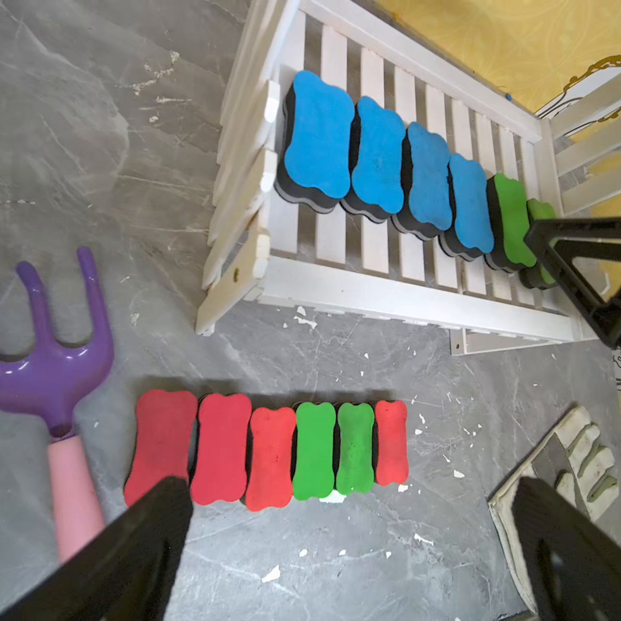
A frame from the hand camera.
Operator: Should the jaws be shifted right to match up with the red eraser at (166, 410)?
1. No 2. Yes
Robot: 1
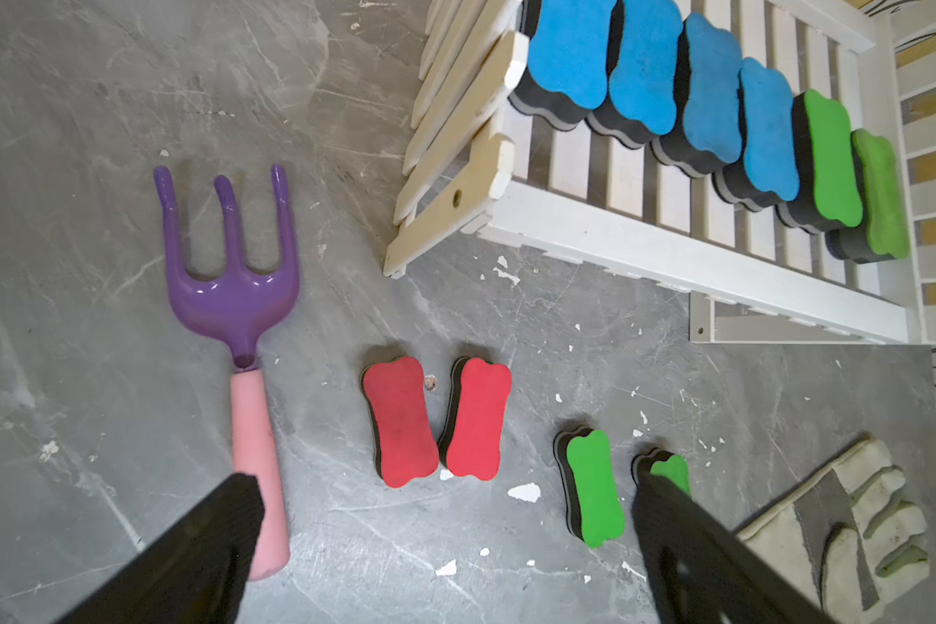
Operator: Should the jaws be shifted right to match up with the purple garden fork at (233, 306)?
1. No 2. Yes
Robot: 1
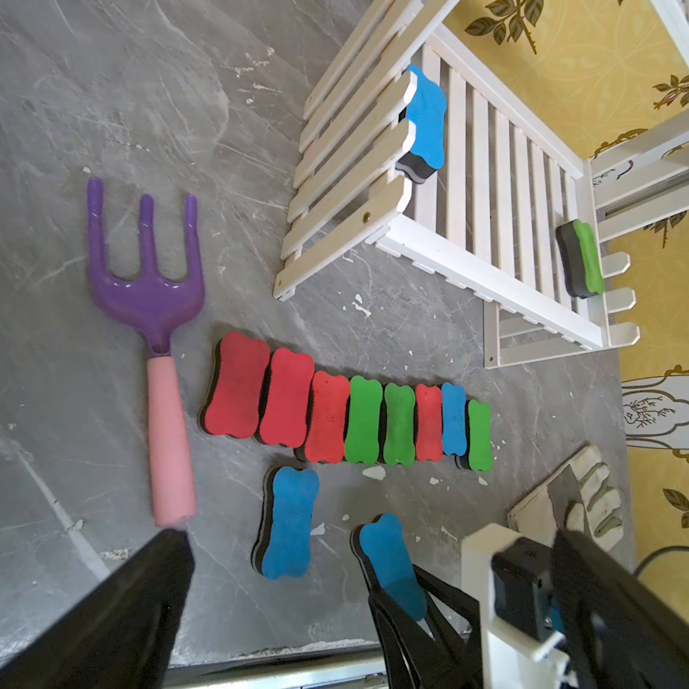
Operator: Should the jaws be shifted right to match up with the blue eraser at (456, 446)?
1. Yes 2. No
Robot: 1
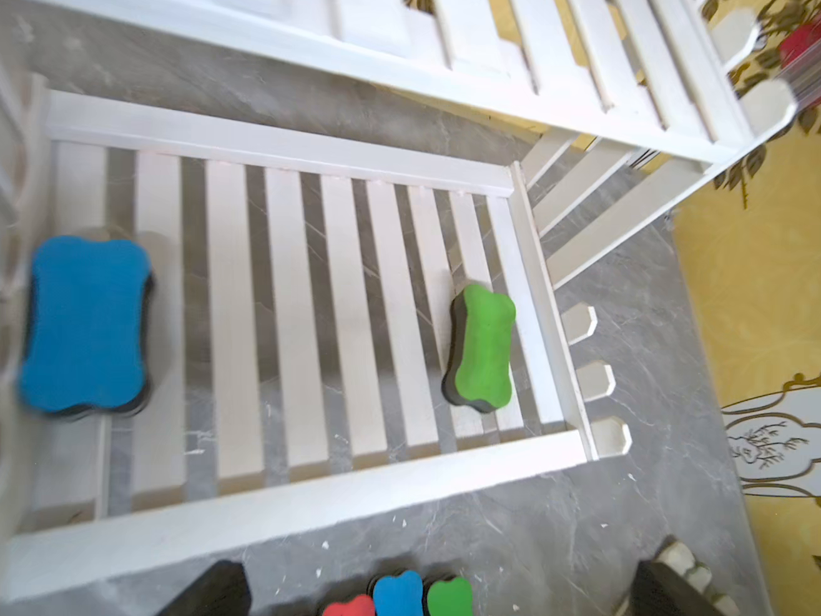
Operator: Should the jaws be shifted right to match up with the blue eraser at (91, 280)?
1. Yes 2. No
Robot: 2
